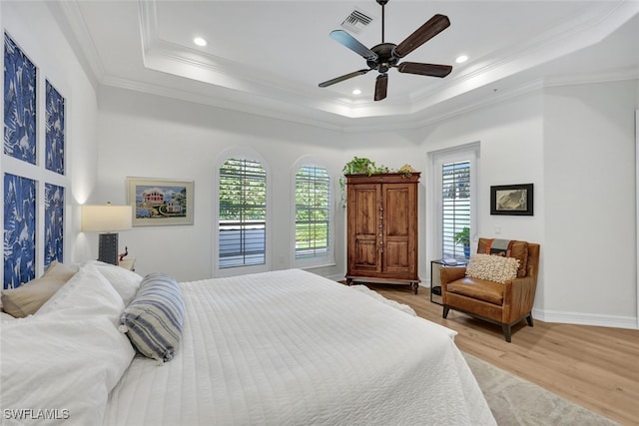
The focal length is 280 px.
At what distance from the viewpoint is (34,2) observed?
167 cm

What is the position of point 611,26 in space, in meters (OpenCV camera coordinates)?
(2.64, -1.69, 2.49)

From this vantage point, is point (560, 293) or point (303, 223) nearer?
point (560, 293)

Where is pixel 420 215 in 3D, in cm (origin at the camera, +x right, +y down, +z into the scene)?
(178, 5, 484)

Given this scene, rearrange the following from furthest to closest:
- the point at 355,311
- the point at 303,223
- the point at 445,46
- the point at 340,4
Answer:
the point at 303,223 → the point at 445,46 → the point at 340,4 → the point at 355,311

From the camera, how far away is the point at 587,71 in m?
3.14

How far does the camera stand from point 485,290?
2971mm

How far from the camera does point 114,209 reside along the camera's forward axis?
2.57 meters

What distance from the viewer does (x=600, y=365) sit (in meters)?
2.37

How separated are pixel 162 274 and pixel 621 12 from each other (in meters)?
4.38

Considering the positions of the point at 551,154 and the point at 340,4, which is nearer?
the point at 340,4

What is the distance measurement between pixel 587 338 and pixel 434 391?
2.77 metres

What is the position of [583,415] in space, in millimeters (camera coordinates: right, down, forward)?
(1703, 1307, 1778)

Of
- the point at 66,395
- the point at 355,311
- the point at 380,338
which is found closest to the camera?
the point at 66,395

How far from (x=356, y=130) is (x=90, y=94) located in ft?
12.8

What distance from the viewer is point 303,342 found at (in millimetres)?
1348

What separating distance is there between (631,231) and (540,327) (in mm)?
1474

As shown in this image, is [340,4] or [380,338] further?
[340,4]

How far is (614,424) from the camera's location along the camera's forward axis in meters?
1.71

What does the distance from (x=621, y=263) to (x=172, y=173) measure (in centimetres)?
553

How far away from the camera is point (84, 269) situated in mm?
1410

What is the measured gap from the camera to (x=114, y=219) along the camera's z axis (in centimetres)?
256

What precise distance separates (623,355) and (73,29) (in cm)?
562
